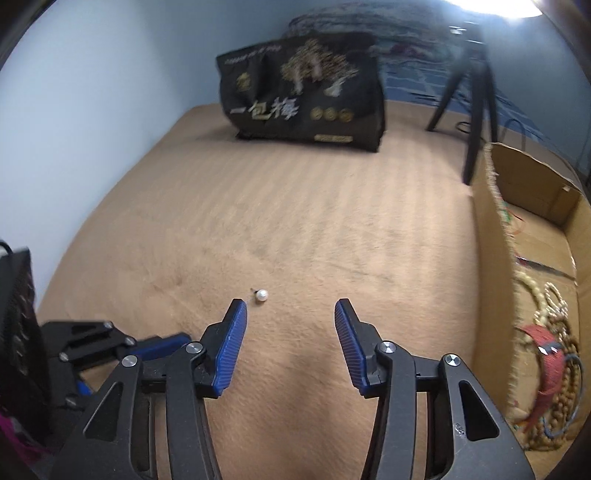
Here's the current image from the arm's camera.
- What's the distance from my viewpoint to point (x=423, y=186)? (Unit: meters) Roughly is fine. Number only.
= 0.20
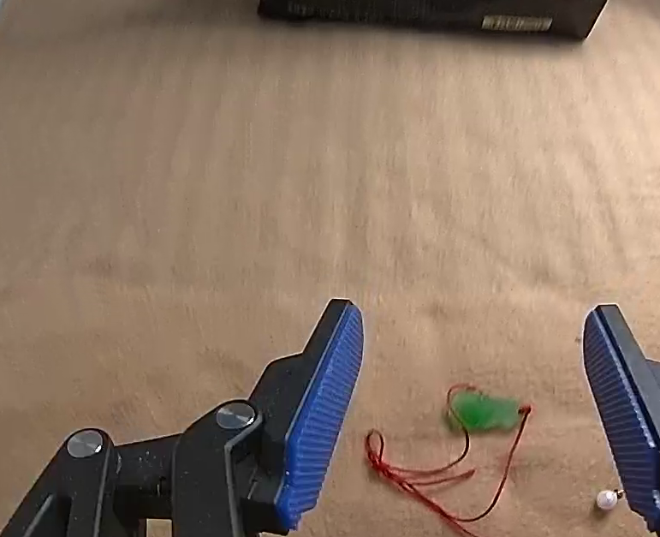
- What's the distance from my viewpoint to point (x=30, y=163)? (Unit: meters) Roughly is fine. Number only.
= 0.28
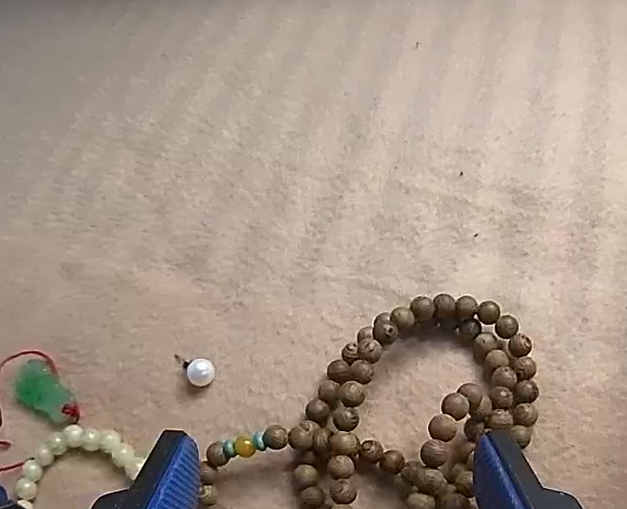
- What's the distance from my viewpoint to point (x=589, y=503)? (Unit: meters) Roughly is fine. Number only.
= 0.13
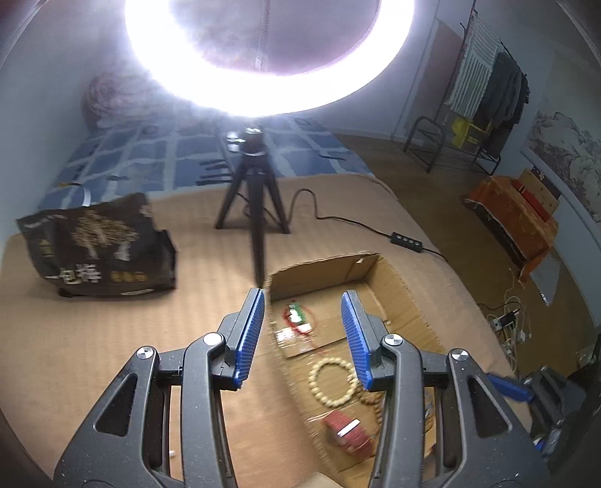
- What's the distance from my viewpoint to point (x=375, y=357)? (Unit: meters) Roughly is fine. Number only.
= 0.07
